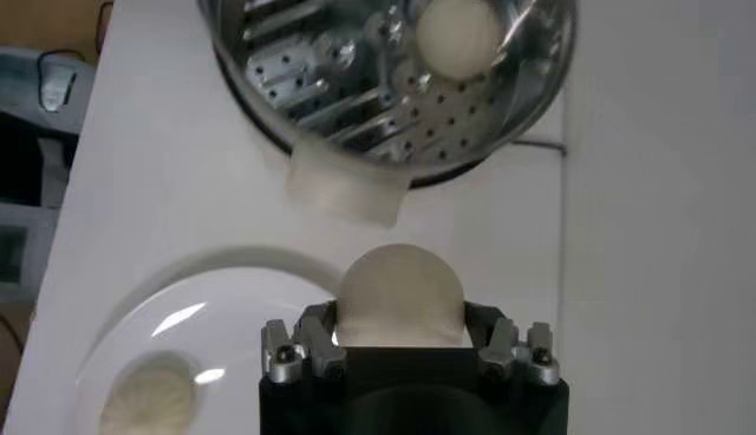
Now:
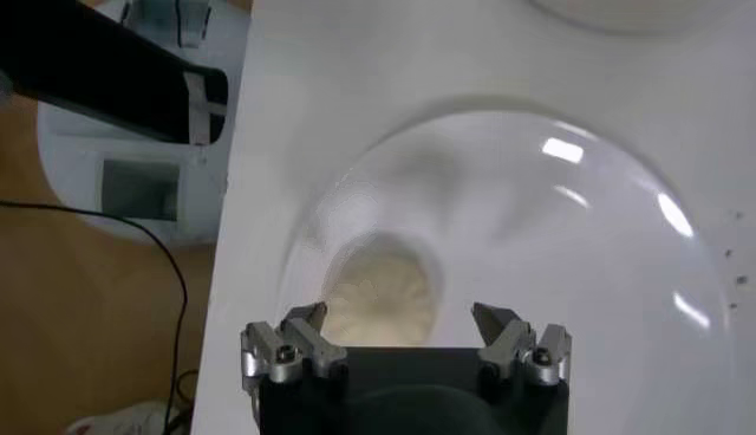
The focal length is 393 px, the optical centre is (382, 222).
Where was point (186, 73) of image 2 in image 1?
[41, 139]
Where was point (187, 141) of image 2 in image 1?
[38, 203]
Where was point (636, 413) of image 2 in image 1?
out of view
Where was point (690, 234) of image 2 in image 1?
hidden
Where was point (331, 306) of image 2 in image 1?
[103, 416]
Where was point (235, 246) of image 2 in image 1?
[37, 362]
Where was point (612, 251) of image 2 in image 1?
hidden
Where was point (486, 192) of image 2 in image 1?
[244, 319]
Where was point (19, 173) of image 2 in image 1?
out of view
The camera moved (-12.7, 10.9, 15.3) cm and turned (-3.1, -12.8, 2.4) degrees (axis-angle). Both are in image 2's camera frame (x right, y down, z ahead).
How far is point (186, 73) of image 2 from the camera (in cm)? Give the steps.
In image 1: (41, 139)
Lens distortion: small
Without the rotation = (41, 139) rotated by (3.1, 12.8, -2.4) degrees = (166, 141)
Parallax in y = 141 - 73 = 68 px
Pixels from centre = 141 - 222 = -81 px
Depth = (focal length × move down - pixels from centre × move ahead) / parallax = (393 × 10.9 - (-81) × 15.3) / 68 = (4283.7 - (-1239.3)) / 68 = 5523 / 68 = 81.2 cm
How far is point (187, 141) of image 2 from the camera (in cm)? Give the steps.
In image 1: (38, 203)
Lens distortion: small
Without the rotation = (38, 203) rotated by (3.1, 12.8, -2.4) degrees = (168, 197)
Parallax in y = 197 - 141 = 56 px
Pixels from centre = 197 - 222 = -25 px
Depth = (focal length × move down - pixels from centre × move ahead) / parallax = (393 × 10.9 - (-25) × 15.3) / 56 = (4283.7 - (-382.5)) / 56 = 4666.2 / 56 = 83.3 cm
